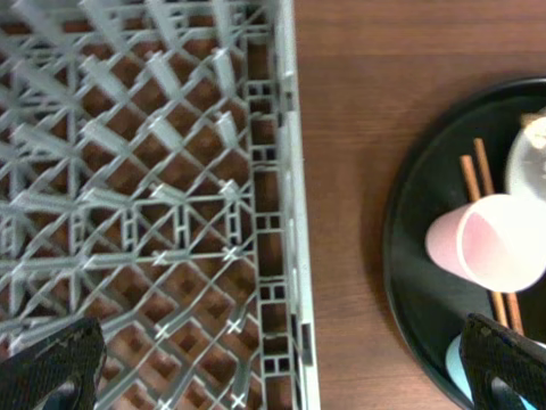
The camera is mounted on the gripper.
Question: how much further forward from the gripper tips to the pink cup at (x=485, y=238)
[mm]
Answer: 204 mm

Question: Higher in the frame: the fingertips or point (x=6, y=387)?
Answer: the fingertips

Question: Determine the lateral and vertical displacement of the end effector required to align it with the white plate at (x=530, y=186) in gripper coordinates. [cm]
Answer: 25.6 cm right, then 7.8 cm down

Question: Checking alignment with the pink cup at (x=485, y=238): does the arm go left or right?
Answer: right

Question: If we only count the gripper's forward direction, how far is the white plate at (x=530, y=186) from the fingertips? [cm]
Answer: 28.2 cm

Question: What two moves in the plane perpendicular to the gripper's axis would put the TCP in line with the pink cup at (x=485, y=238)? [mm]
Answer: 174 mm right, then 94 mm down

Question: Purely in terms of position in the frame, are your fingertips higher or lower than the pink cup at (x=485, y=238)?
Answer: lower

